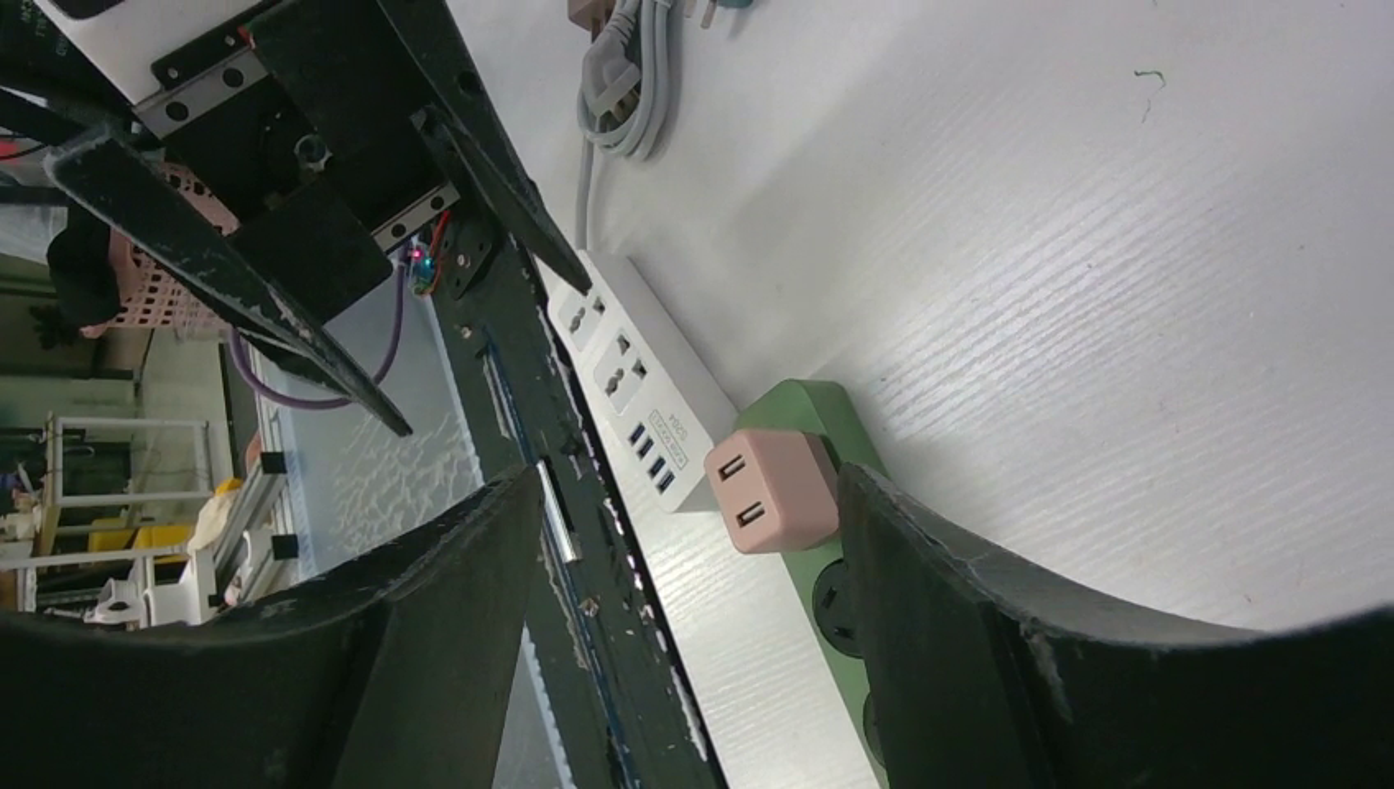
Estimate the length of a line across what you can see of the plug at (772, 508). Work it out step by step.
Physical size ≈ 4.1 cm
Edge pixels: (766, 431), (776, 550)
Apparent size = √((776 − 766)² + (550 − 431)²) = 119 px
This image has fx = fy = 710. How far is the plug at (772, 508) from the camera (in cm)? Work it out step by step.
Depth = focal length × physical size ÷ apparent size = 710 × 4.1 ÷ 119 = 24.5 cm
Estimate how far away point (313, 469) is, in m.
0.76
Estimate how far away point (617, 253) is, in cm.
41.9
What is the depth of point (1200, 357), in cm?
21.7
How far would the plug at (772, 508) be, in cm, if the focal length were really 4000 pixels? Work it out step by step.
Depth = focal length × physical size ÷ apparent size = 4000 × 4.1 ÷ 119 = 137.8 cm
